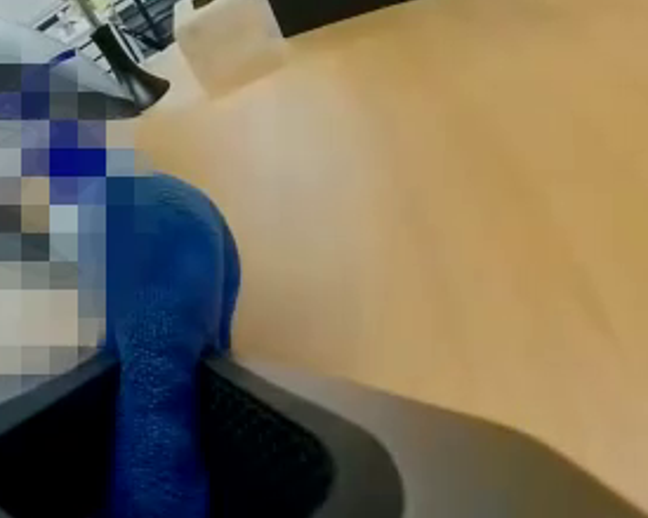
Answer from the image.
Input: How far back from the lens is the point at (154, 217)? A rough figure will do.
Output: 95mm
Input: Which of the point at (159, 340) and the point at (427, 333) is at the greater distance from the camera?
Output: the point at (427, 333)
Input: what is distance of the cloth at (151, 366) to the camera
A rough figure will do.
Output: 88mm
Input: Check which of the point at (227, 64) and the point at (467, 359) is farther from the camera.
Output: the point at (227, 64)
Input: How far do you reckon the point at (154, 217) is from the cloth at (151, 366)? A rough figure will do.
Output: 42mm
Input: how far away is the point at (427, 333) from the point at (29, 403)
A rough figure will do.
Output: 166mm
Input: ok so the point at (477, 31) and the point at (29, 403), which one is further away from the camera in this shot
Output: the point at (477, 31)
